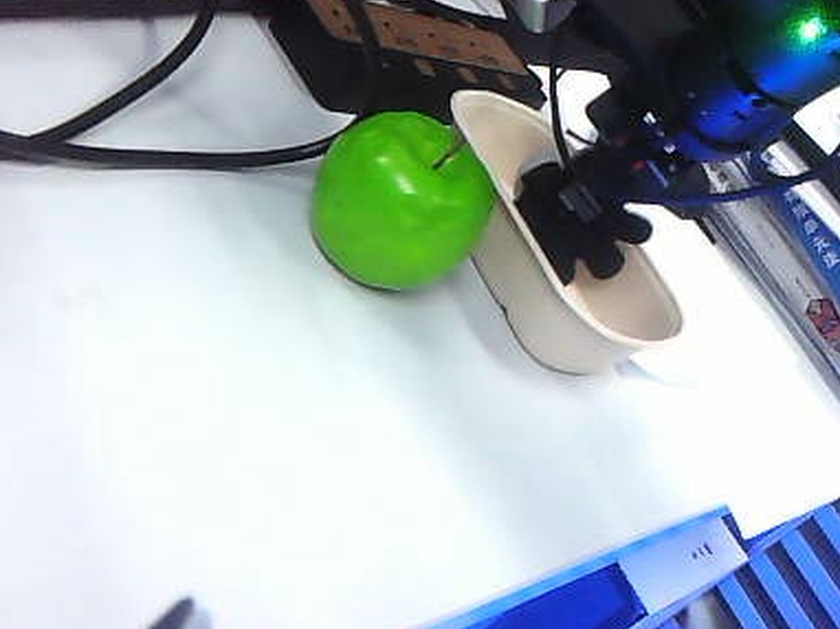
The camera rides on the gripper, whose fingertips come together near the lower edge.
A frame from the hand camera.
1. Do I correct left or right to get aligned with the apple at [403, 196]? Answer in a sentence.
With the gripper as reference, the apple at [403, 196] sits to the left.
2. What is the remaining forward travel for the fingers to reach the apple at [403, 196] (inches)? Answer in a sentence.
The apple at [403, 196] lies ahead of the gripper tips, along the gripper axis, by 12.5 in.
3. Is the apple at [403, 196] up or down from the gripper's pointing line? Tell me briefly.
Shift down.
